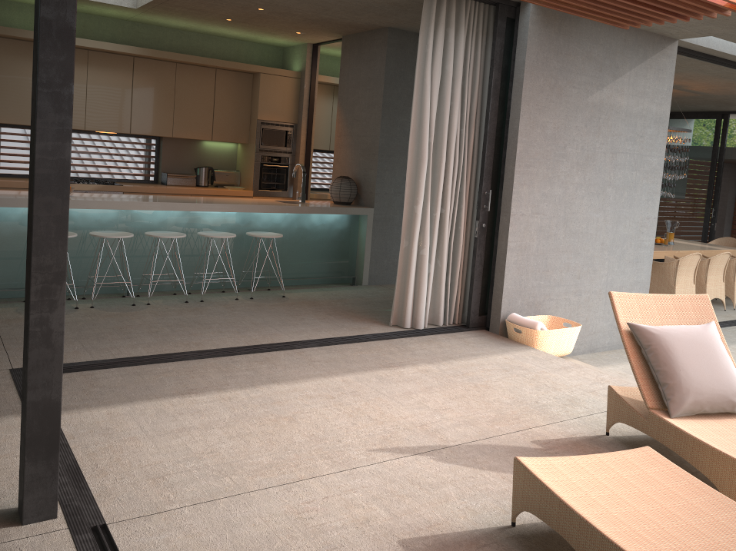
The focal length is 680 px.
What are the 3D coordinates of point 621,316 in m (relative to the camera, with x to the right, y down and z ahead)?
(1.46, 0.24, 3.94)

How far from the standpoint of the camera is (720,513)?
2.61 meters

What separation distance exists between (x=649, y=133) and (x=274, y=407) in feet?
16.3

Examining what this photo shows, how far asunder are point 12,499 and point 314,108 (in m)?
7.18

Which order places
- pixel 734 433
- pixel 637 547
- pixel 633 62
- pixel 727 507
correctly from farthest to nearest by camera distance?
pixel 633 62, pixel 734 433, pixel 727 507, pixel 637 547

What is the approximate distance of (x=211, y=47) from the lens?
903 centimetres

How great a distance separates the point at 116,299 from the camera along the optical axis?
6310mm

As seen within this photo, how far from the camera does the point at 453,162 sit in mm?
5951

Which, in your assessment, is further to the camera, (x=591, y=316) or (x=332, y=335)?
(x=591, y=316)

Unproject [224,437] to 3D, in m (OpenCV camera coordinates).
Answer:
(-0.74, 0.83, 3.61)

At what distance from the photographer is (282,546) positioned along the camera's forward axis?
106 inches

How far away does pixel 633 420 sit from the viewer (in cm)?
378

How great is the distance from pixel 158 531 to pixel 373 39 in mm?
6243

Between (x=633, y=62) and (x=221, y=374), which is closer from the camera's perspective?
(x=221, y=374)

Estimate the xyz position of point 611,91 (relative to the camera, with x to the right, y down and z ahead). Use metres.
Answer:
(2.36, -1.78, 6.43)

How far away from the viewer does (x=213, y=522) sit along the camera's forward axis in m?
2.81

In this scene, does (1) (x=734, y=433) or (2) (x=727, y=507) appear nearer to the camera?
(2) (x=727, y=507)

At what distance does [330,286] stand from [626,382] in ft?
11.7

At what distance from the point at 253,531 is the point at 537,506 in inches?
44.3

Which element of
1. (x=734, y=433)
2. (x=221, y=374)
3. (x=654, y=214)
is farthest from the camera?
(x=654, y=214)

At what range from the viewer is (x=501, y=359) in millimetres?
5416

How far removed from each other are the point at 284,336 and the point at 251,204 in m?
1.96

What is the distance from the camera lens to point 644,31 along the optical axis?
6.54 metres
